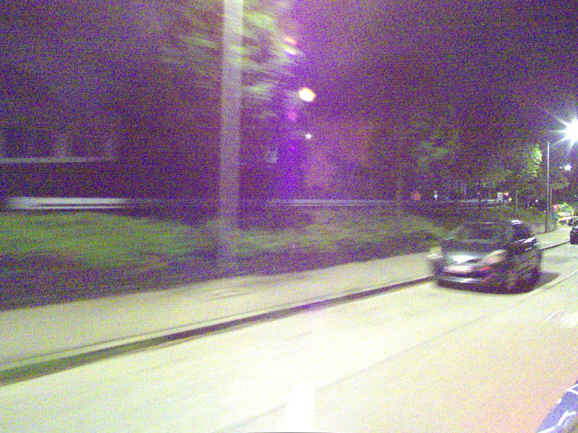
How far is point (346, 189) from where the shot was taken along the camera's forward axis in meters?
28.0

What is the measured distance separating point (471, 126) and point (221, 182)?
1637cm

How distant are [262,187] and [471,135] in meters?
14.5

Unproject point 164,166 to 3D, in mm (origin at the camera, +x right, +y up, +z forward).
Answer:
(-6801, 2612, 19656)

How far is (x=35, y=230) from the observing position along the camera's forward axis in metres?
7.43

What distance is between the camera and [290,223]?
43.1 feet

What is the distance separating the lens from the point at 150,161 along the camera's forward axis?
1923 cm

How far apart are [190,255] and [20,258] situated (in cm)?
332

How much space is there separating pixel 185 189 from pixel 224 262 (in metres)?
13.1

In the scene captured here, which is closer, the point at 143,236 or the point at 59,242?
the point at 59,242

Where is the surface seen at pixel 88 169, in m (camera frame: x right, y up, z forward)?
(-9.81, 2.22, 17.60)

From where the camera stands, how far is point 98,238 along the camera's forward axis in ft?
26.9

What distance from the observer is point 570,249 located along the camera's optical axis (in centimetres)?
1589

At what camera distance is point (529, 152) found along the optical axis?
31.2 m

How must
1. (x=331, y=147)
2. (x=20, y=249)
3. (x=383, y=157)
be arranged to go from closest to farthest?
(x=20, y=249) < (x=383, y=157) < (x=331, y=147)

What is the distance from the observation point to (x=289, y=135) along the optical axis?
34.4 feet

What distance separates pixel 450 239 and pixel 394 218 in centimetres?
860

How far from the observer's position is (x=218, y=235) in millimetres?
9095

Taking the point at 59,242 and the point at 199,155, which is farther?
the point at 199,155

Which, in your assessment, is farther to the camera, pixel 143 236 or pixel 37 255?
pixel 143 236

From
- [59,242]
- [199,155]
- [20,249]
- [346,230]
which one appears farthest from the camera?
[346,230]

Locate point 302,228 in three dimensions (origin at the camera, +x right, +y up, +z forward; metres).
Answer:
(0.47, -0.41, 12.10)

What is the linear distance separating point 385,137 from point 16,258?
13.5 meters
